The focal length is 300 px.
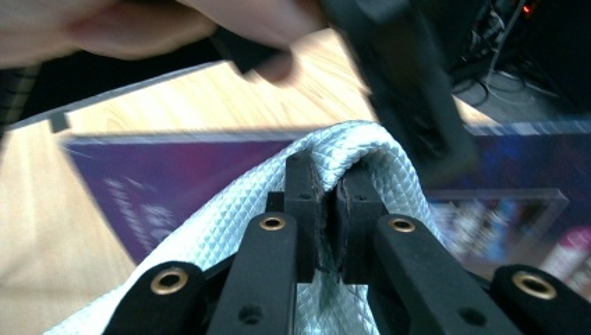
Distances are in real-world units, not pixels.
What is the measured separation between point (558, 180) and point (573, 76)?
6.050ft

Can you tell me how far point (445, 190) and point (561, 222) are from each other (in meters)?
0.06

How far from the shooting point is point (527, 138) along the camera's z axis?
0.10m

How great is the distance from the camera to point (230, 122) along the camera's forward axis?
42.8 cm

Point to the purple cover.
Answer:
(152,182)

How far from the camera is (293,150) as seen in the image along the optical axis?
0.343ft

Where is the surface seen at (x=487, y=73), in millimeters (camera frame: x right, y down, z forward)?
(1030, -507, 1602)

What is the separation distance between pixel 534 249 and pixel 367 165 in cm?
10.8

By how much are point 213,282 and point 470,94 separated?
1807mm

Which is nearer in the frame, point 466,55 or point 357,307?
point 357,307

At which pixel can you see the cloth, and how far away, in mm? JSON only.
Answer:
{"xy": [230, 224], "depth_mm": 97}

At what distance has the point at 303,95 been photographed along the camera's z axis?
0.47 metres

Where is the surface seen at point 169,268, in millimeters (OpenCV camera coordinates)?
(-26, 21, 62)

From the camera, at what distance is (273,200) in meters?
0.09

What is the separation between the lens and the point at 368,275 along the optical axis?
0.08 meters

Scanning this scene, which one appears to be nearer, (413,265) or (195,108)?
(413,265)

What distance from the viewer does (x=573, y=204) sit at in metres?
0.12

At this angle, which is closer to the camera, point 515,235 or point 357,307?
point 357,307

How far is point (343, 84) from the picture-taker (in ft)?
1.61
